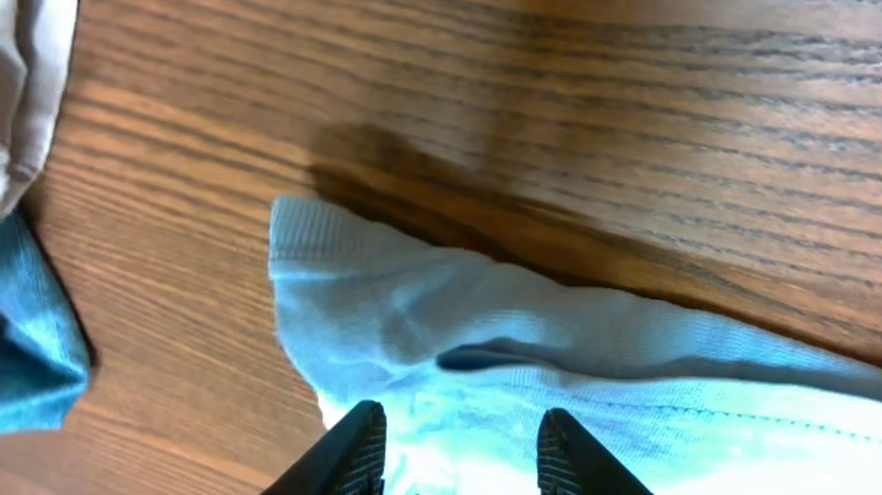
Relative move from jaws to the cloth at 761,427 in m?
Right by 0.067 m, down by 0.007 m and forward by 0.006 m
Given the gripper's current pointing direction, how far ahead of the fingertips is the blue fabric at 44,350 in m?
0.076 m
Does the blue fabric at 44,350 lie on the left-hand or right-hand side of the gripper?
Left
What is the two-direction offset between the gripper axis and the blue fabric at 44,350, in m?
Left by 0.163 m and down by 0.039 m
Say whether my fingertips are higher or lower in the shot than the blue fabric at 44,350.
Lower
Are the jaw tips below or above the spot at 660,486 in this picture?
Above
